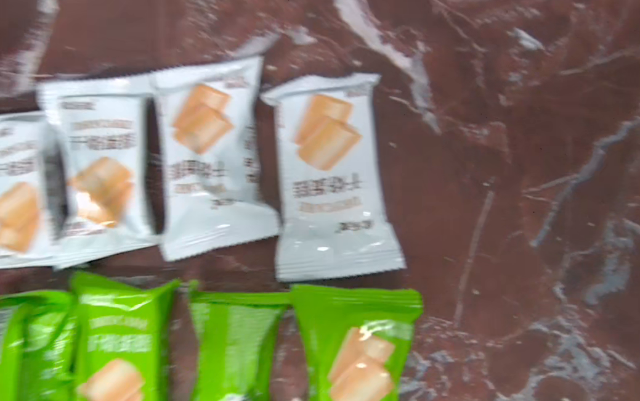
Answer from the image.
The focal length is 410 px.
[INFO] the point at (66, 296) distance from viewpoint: 16.5 cm
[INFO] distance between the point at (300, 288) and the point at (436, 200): 7.6 cm
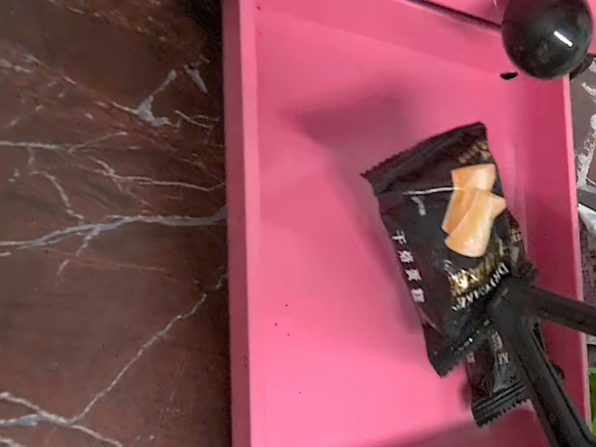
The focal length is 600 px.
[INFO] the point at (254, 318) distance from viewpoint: 18.1 cm
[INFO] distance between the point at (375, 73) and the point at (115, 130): 10.3 cm
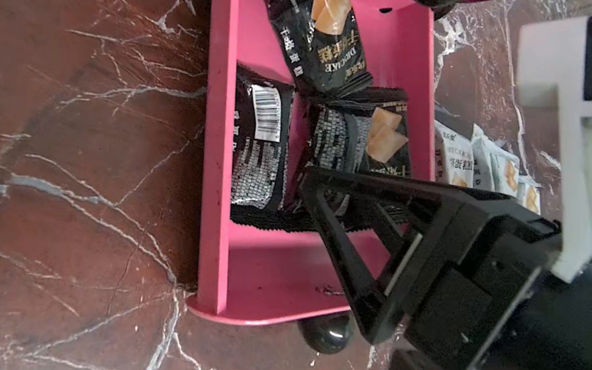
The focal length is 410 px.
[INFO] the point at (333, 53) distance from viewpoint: 24.3 cm
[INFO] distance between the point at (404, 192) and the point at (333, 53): 9.1 cm
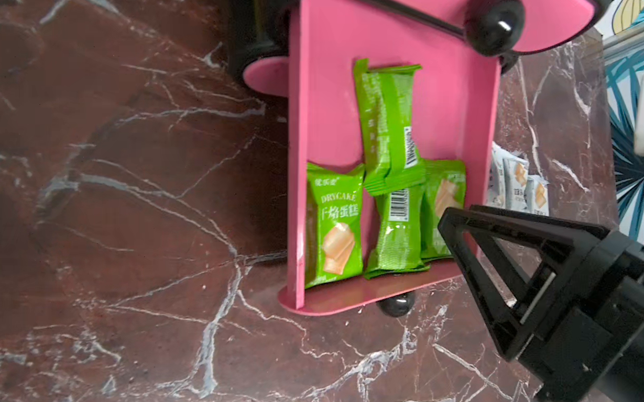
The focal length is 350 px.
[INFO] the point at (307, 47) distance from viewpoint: 18.3 cm
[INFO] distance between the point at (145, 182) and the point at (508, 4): 22.1 cm
